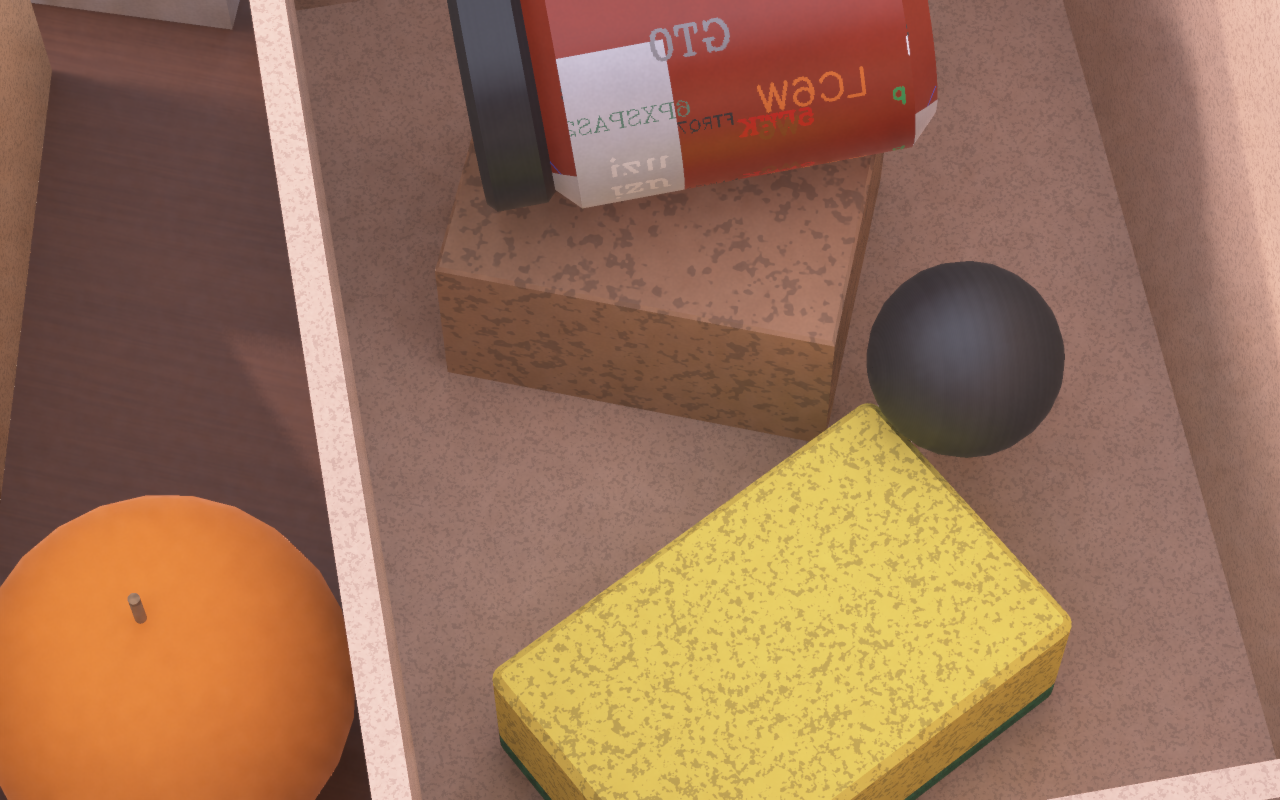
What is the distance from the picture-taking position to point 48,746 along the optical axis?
26.40 inches

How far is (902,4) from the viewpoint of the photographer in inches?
26.92

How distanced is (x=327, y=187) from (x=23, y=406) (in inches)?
3.52

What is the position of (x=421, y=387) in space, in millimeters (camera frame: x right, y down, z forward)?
(-51, -3, 773)

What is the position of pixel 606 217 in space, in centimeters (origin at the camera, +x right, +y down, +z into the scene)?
(-0.7, -4.0, 73.4)

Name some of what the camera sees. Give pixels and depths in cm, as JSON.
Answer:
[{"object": "ball", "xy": [965, 359], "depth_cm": 70.0}]

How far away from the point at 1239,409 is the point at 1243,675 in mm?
65

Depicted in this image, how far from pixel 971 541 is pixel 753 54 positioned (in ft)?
0.379

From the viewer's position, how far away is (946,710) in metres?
0.695

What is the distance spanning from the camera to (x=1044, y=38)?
815mm

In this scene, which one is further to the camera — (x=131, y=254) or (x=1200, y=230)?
(x=131, y=254)

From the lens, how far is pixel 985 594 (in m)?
0.706

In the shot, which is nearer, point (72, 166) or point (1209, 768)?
point (1209, 768)

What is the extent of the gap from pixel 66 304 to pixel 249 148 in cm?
5.9

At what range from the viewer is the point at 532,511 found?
0.759 m

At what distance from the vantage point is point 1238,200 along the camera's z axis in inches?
27.05

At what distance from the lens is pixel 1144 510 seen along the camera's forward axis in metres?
0.759

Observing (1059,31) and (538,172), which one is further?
(1059,31)
